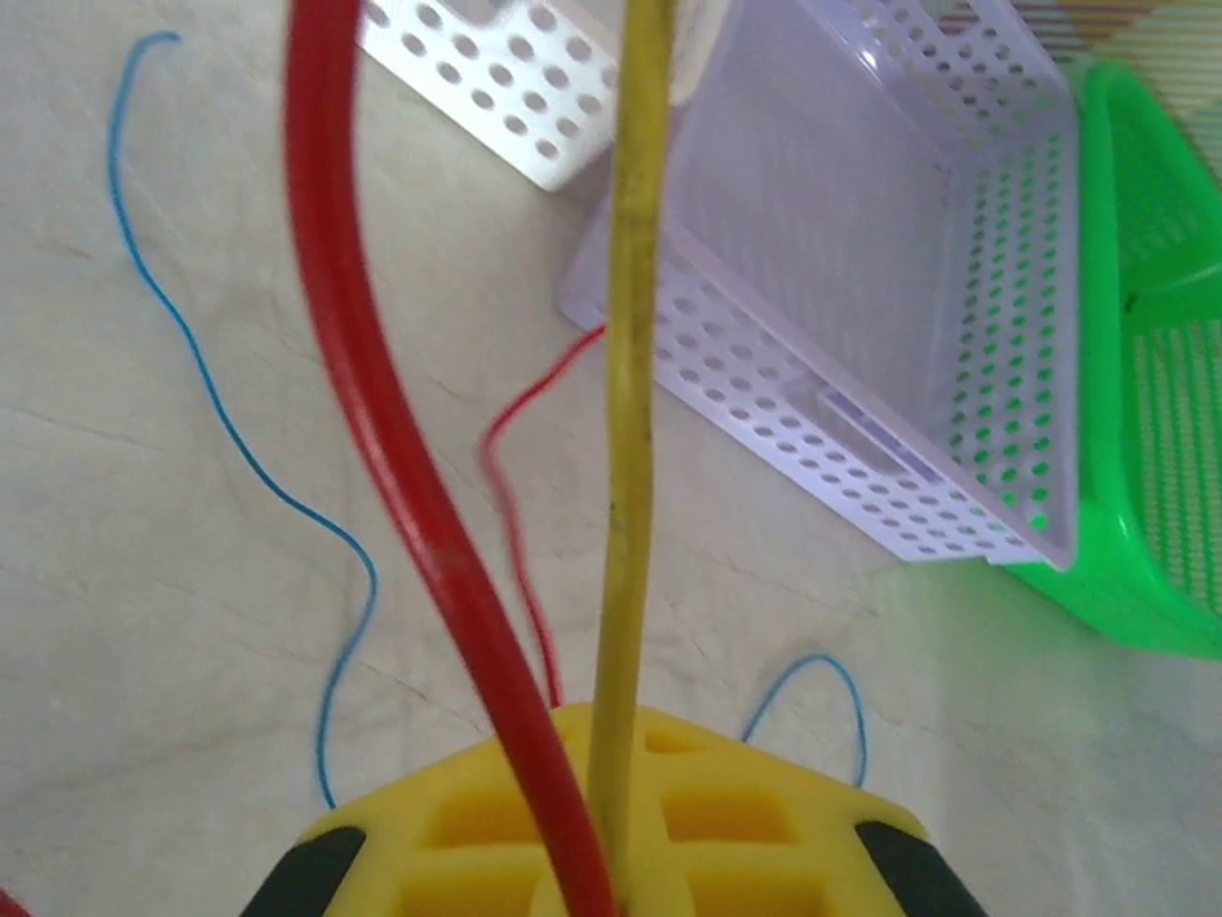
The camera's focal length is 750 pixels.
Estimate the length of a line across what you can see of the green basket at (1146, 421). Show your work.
Real span ~ 36.7 cm
Edges: (1115, 63), (1115, 639)
Apparent span = 639 - 63 = 576 px
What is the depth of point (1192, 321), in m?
0.591
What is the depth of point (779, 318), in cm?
25.2
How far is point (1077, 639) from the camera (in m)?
0.484
